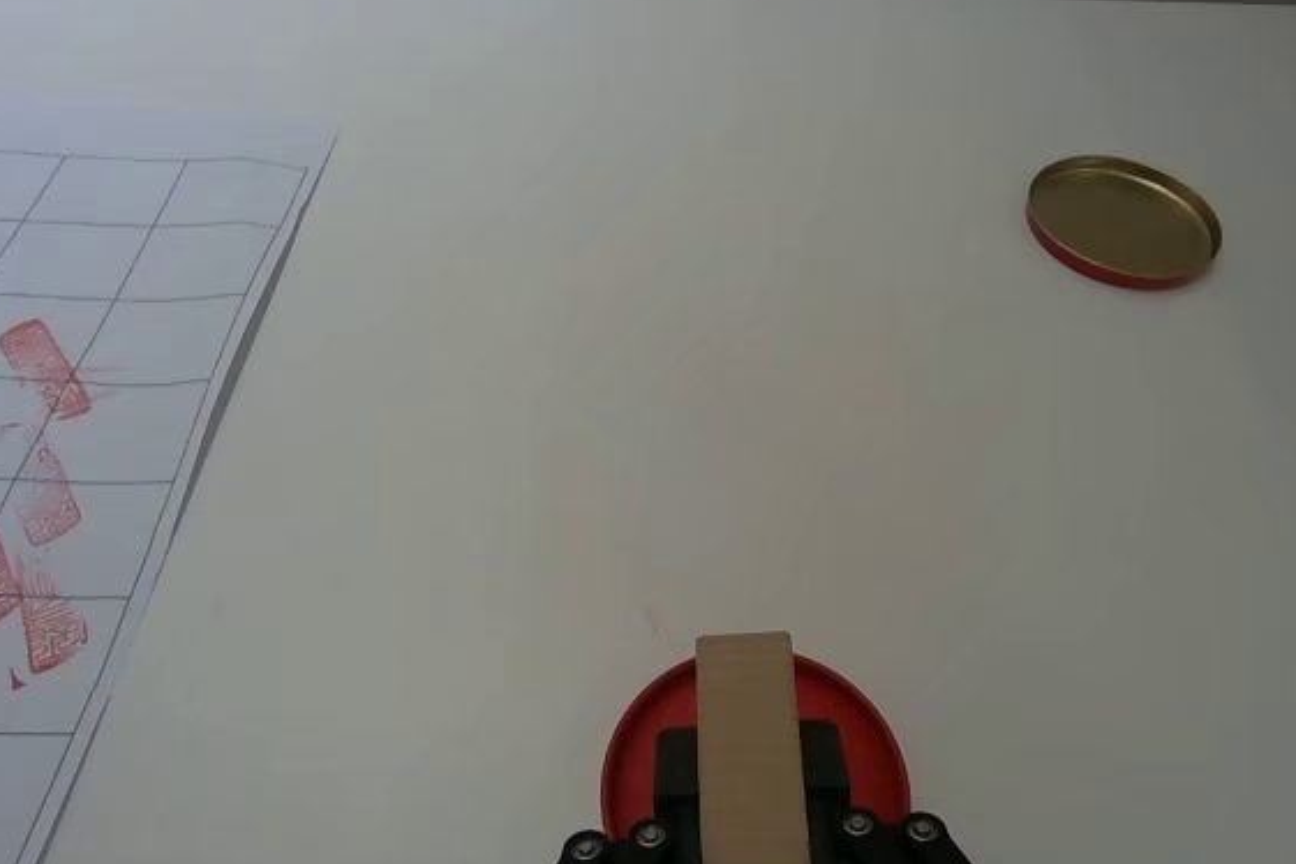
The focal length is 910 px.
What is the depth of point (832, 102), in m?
0.345
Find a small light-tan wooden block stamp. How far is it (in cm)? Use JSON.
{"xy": [754, 805], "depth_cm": 15.7}
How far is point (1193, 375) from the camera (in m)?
0.281
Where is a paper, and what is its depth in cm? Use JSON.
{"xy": [137, 229], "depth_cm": 27.8}
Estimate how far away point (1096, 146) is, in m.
0.343
